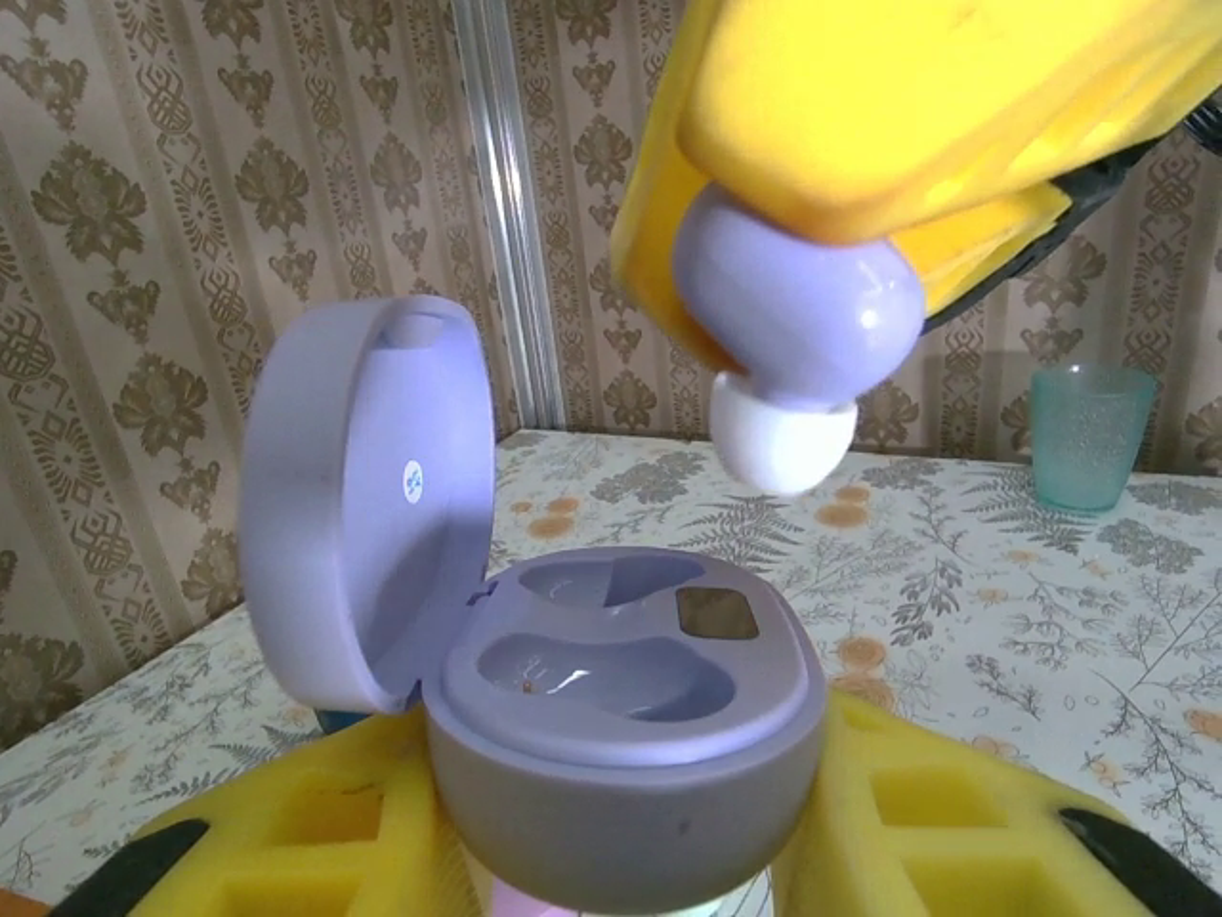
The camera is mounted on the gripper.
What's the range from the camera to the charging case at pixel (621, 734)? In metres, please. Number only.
0.057

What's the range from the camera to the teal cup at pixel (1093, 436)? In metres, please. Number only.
0.523

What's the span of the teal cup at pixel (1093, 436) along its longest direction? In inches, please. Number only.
4.4

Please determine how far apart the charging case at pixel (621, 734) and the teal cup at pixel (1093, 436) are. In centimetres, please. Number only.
57.6

